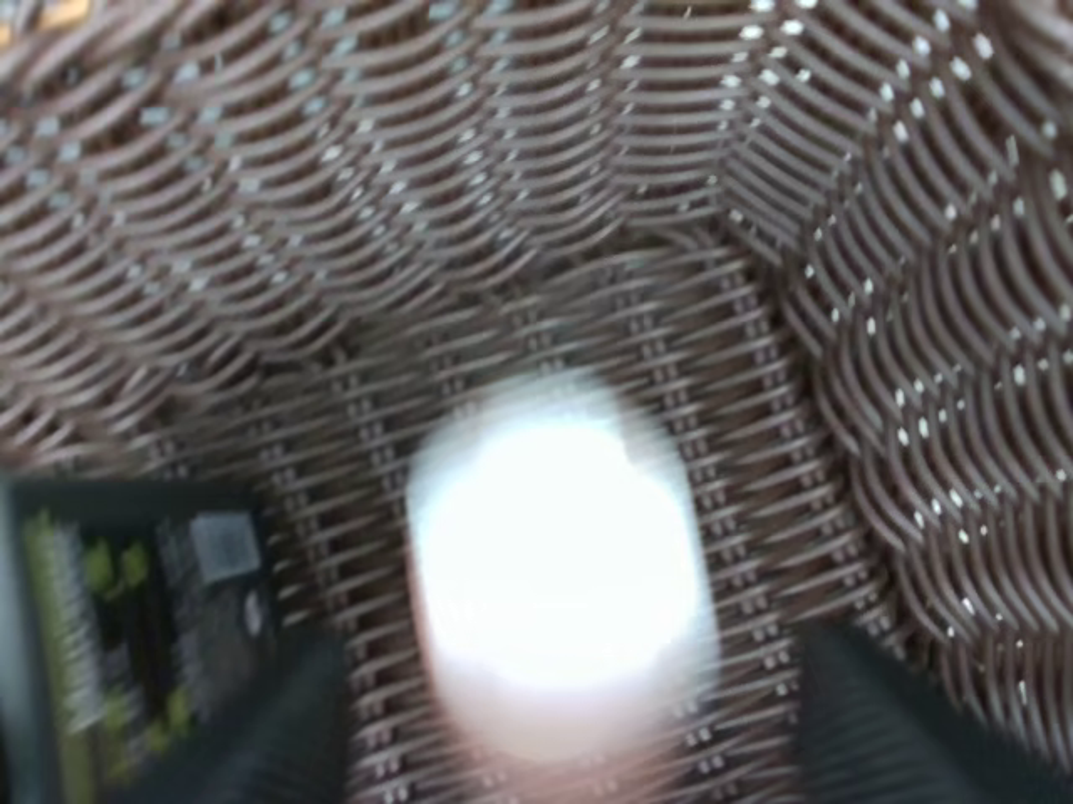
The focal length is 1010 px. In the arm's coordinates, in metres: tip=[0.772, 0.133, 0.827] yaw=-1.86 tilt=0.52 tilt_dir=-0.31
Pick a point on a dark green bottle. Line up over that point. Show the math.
Dark green bottle: pixel (145, 628)
Where the gripper would land: (555, 601)
Gap right in the image ≈ -0.059 m
Gap up in the image ≈ 0.002 m
Image right, in the arm's axes = (cos(yaw), sin(yaw)) = (cos(-1.86), sin(-1.86)) = (-0.285, -0.958)
Image up, in the arm's axes = (-sin(yaw), cos(yaw)) = (0.958, -0.285)
Move = gap right · image right + gap up · image up = -0.059 · (-0.285, -0.958) + 0.002 · (0.958, -0.285) = (0.019, 0.056) m
Goal = tip + move = (0.772, 0.133) + (0.019, 0.056) = (0.791, 0.189) m
Distance to move = √(0.019² + 0.056²) = 0.059 m
Lined up before moving (within 0.02 m)? 0.059 ≥ 0.02, so no
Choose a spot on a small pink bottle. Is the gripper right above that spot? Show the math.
Small pink bottle: pixel (560, 577)
Where the gripper would land: (555, 601)
Gap right in the image ≈ 0.000 m
Gap up in the image ≈ 0.005 m
Image right, in the arm's axes = (cos(yaw), sin(yaw)) = (cos(-1.86), sin(-1.86)) = (-0.285, -0.958)
Image up, in the arm's axes = (-sin(yaw), cos(yaw)) = (0.958, -0.285)
Move = gap right · image right + gap up · image up = 0.000 · (-0.285, -0.958) + 0.005 · (0.958, -0.285) = (0.005, -0.001) m
Goal = tip + move = (0.772, 0.133) + (0.005, -0.001) = (0.777, 0.132) m
Distance to move = √(0.005² + (-0.001)²) = 0.005 m
Lined up (within 0.02 m)? 0.005 < 0.02, so yes
